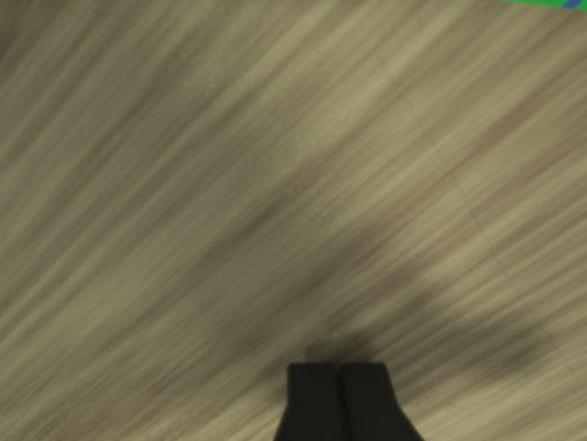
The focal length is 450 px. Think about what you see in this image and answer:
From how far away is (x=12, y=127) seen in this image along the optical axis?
0.083m

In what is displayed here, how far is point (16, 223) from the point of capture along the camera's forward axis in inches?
3.54

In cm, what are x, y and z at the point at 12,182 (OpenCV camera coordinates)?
(-5.5, -0.7, 8.7)

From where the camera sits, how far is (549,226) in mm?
87

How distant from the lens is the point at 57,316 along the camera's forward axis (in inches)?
3.84

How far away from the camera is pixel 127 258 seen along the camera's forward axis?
92mm

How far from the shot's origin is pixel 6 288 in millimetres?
95

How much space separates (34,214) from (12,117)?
1.9cm

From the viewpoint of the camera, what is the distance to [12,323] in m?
0.099

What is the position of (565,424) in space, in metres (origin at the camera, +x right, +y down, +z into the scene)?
(0.062, 0.047, 0.104)

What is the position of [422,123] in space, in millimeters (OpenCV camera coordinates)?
(23, -17, 81)

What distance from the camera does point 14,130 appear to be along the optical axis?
8.3 cm

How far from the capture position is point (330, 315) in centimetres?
9.6
